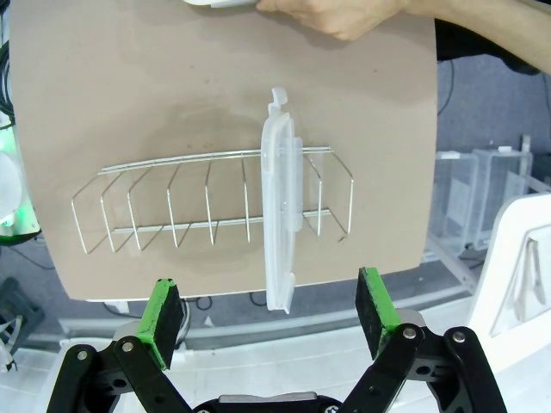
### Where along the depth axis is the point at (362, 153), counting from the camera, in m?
Close to 0.398 m.

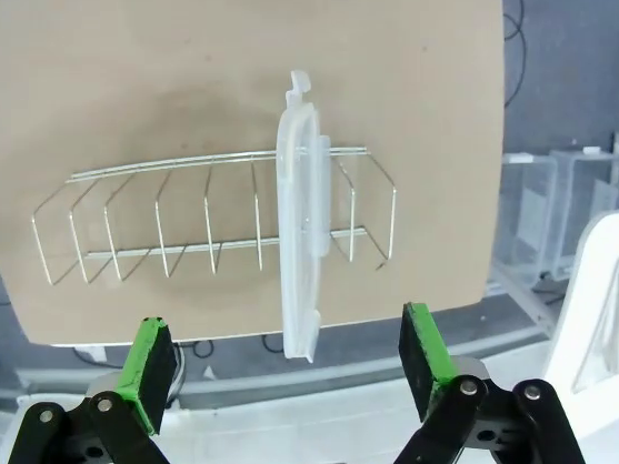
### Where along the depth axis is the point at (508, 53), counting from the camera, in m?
Close to 1.236 m.

